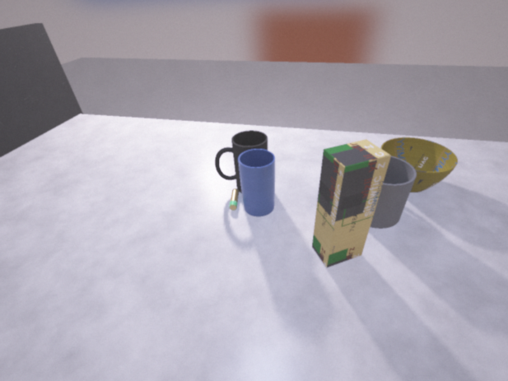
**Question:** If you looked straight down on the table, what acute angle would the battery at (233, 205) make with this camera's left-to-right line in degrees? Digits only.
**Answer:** 88

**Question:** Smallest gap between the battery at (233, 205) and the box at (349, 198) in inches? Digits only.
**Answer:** 6.1

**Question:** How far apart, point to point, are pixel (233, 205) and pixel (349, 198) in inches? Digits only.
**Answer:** 9.2

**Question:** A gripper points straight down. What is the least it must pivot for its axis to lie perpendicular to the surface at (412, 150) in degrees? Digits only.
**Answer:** 69

